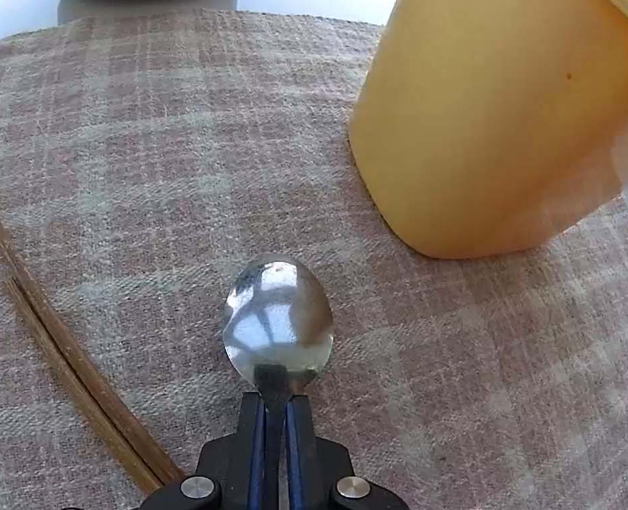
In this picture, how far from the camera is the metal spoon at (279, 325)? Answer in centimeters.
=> 12.7 centimeters
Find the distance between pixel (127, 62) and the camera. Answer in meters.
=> 0.185 meters
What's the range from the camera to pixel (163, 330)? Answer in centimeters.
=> 12.8 centimeters
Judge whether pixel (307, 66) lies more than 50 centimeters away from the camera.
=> no
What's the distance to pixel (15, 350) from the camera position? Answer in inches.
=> 4.2 inches
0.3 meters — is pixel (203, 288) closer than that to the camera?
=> yes
